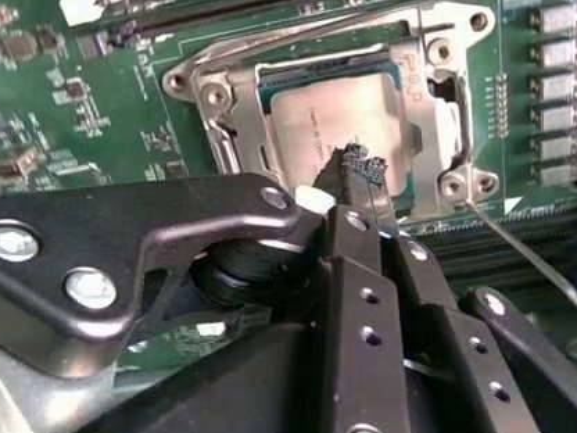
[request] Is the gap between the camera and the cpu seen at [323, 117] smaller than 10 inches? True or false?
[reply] True
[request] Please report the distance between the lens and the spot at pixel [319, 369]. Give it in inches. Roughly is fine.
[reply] 3 inches
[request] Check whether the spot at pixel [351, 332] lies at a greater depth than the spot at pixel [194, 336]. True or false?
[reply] False
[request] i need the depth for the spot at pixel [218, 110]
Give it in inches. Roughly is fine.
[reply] 7 inches
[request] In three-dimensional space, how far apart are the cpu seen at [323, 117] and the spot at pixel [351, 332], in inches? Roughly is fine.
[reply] 4 inches
